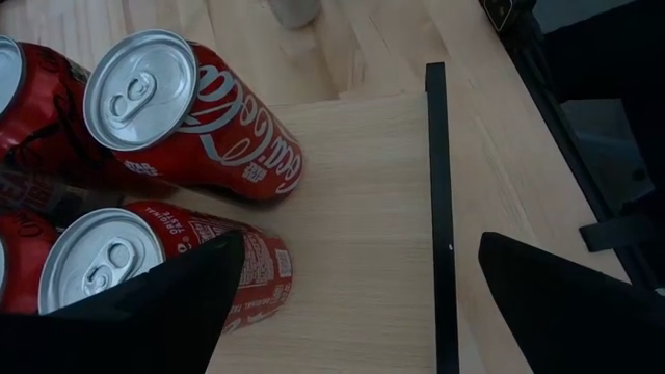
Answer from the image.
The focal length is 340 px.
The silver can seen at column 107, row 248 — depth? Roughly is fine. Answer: 12 centimetres
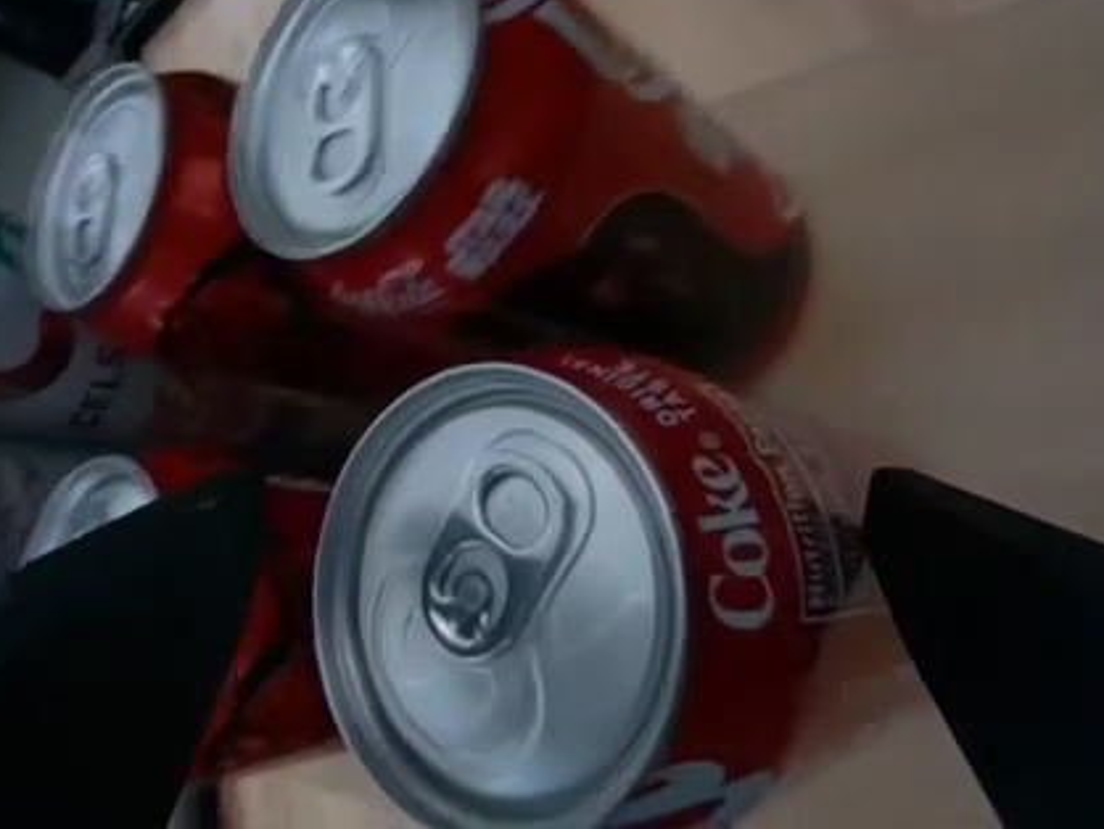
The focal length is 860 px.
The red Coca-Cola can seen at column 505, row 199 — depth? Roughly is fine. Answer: 12 centimetres
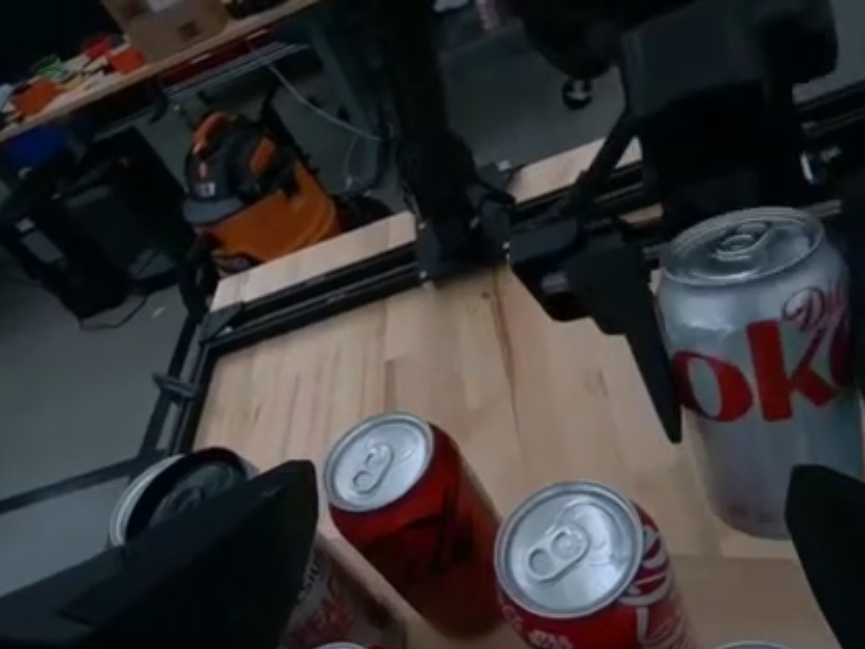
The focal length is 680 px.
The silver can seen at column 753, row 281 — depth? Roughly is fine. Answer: 21 centimetres
